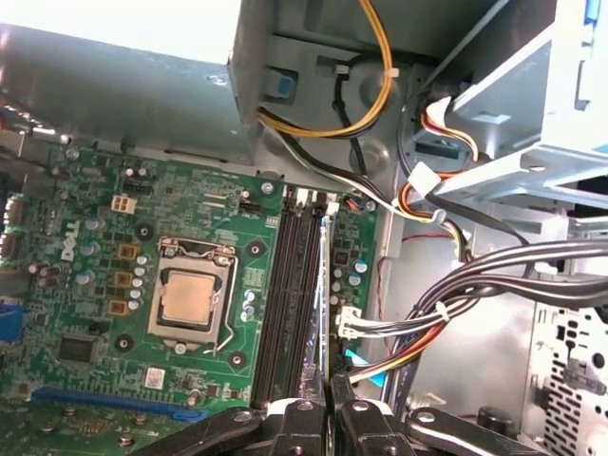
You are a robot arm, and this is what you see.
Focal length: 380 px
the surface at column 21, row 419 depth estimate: 21 centimetres
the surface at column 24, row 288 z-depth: 24 centimetres
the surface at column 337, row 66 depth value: 27 centimetres
